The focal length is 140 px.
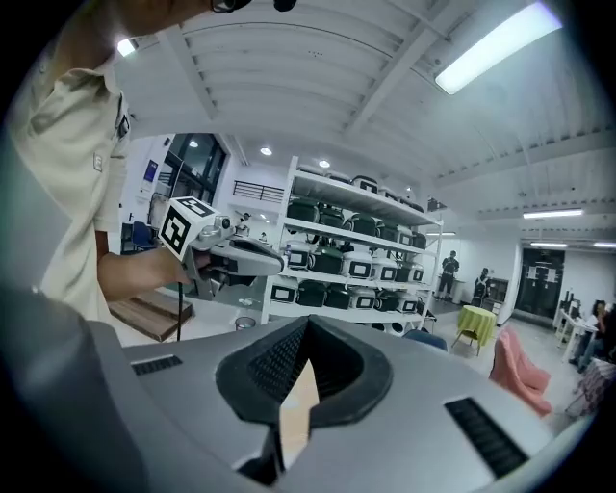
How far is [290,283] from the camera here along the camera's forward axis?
4.527 ft

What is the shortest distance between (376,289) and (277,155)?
6.646 m

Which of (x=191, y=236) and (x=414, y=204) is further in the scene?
(x=414, y=204)

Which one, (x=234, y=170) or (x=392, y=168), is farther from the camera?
(x=234, y=170)

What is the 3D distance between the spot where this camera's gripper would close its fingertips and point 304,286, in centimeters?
134.9

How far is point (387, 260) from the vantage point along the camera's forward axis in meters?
1.443

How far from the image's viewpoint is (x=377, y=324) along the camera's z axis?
1665 mm

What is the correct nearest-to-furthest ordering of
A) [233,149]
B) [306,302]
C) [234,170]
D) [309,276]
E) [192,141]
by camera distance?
1. [309,276]
2. [306,302]
3. [192,141]
4. [233,149]
5. [234,170]

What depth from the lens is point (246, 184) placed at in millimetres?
7103

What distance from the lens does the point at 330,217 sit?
1.518m

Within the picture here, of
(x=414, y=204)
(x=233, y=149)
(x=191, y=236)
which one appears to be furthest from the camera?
(x=233, y=149)

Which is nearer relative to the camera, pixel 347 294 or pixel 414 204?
pixel 347 294

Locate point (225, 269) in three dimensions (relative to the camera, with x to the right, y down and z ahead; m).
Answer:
(-0.123, 0.035, 0.191)

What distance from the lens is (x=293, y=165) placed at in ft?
3.833

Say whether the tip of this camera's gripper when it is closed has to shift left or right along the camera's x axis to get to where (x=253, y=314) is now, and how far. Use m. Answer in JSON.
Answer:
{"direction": "left", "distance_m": 0.737}

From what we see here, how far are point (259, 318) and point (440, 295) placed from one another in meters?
5.471

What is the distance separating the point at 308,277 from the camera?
123.2cm

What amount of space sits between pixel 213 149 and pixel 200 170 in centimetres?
109.9

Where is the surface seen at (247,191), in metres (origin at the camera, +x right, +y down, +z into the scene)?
(-3.358, -2.890, 7.176)

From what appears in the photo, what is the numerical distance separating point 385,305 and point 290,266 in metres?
1.254

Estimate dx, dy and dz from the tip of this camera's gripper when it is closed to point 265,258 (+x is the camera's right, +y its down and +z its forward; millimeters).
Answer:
(-58, -33, 97)

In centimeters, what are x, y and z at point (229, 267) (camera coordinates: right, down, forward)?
(-11.4, 3.1, 18.8)

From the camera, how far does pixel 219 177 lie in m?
5.699

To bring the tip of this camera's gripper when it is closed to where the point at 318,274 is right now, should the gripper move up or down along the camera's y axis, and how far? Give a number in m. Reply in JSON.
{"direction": "down", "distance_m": 0.209}

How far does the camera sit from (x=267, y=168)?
23.352ft

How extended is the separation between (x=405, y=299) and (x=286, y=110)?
289.3 cm

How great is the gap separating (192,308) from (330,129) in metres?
3.166
